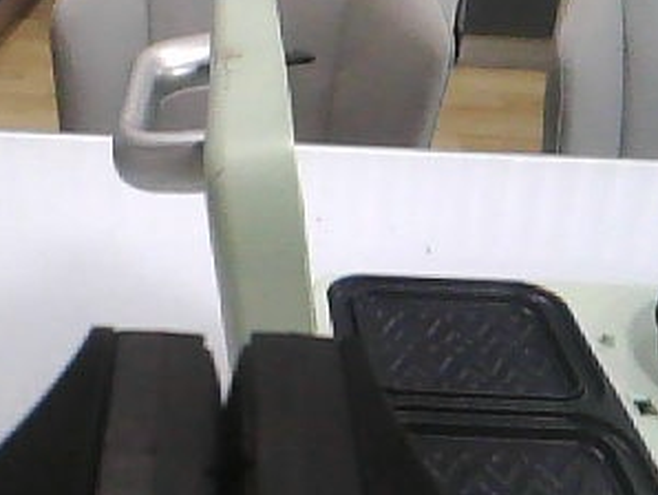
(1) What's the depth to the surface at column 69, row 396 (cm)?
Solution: I'd say 10.0 centimeters.
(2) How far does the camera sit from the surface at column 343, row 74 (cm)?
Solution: Somewhere near 135.8 centimeters.
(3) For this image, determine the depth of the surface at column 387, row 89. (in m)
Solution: Depth: 1.327 meters.
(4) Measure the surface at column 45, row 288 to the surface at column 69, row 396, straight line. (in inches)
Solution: The distance is about 25.0 inches.
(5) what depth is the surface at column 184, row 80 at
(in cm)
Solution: Looks like 48.3 centimeters.
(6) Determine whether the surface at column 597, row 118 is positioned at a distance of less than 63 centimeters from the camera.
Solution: no
